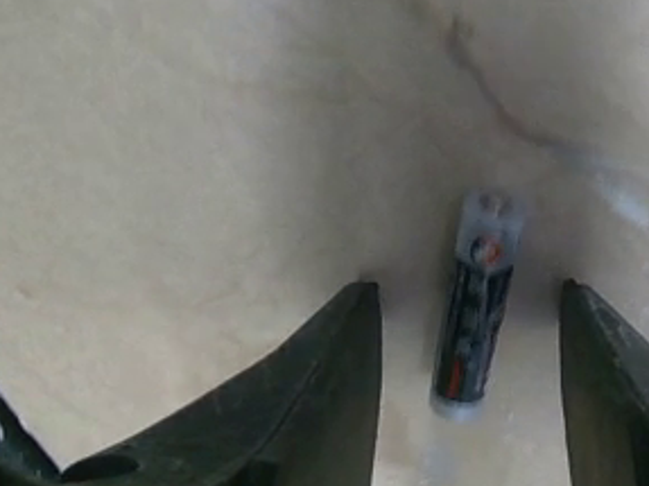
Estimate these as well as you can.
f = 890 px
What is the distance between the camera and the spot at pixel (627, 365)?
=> 100 millimeters.
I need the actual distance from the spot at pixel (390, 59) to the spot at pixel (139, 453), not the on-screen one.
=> 68 millimeters.
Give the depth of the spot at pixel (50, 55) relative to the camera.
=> 137 millimeters.
